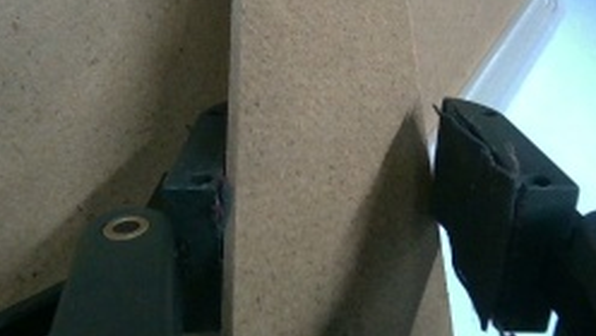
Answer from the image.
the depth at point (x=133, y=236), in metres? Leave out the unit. 0.069
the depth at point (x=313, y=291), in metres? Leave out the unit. 0.078
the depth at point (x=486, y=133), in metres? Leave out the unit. 0.083
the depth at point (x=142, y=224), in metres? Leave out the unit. 0.071
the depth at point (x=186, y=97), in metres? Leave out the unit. 0.122
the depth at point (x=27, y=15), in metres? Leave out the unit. 0.098
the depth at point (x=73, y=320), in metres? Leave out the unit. 0.055
